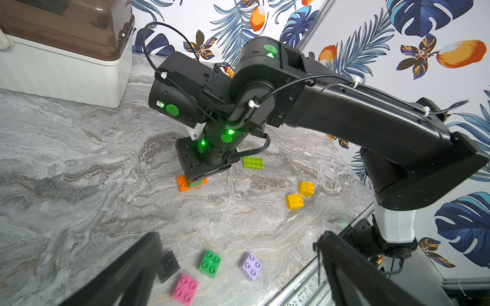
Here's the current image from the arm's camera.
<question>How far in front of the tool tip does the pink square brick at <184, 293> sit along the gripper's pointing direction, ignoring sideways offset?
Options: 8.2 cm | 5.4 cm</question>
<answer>8.2 cm</answer>
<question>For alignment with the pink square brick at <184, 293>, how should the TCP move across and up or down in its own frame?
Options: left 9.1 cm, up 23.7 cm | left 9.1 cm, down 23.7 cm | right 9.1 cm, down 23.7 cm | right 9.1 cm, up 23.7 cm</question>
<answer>left 9.1 cm, down 23.7 cm</answer>
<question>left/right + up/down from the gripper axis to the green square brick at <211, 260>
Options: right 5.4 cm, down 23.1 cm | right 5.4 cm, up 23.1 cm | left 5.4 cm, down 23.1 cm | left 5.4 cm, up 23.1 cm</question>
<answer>left 5.4 cm, down 23.1 cm</answer>
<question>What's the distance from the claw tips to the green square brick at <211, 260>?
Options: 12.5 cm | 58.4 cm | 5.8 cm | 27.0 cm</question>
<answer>27.0 cm</answer>
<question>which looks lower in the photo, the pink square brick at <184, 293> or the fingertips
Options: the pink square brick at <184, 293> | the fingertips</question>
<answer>the pink square brick at <184, 293></answer>
